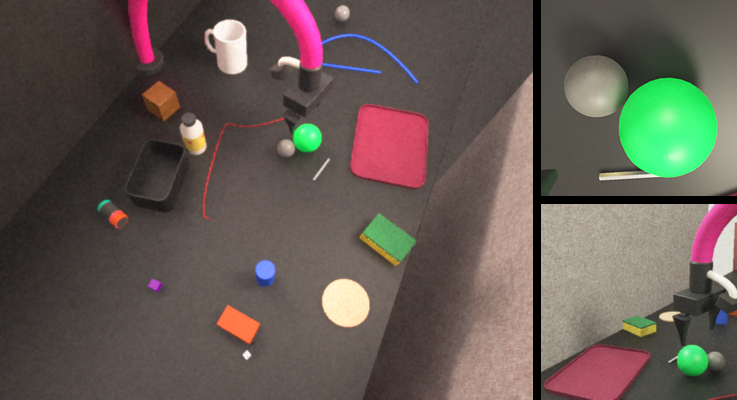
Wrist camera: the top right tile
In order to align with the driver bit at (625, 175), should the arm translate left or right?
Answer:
Left.
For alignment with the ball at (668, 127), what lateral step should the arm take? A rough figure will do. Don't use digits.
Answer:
Two millimetres to the right.
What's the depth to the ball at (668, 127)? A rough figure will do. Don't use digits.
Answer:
One hundred thirty-two millimetres.
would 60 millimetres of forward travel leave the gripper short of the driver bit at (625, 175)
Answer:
Yes.
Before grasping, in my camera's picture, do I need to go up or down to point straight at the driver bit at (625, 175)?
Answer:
Down.
